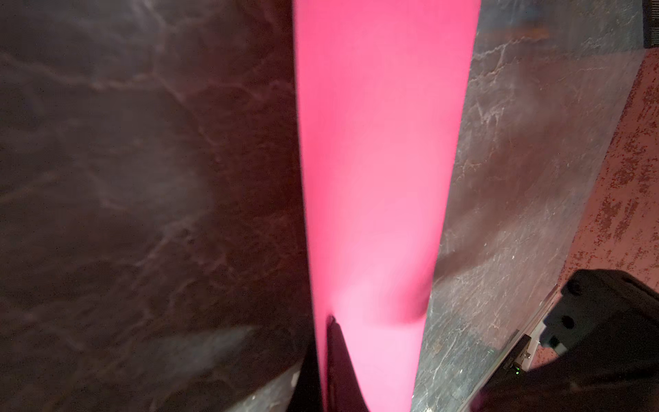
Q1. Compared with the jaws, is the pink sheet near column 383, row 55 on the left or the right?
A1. right

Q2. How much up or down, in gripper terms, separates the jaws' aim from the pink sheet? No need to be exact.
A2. up 9 centimetres

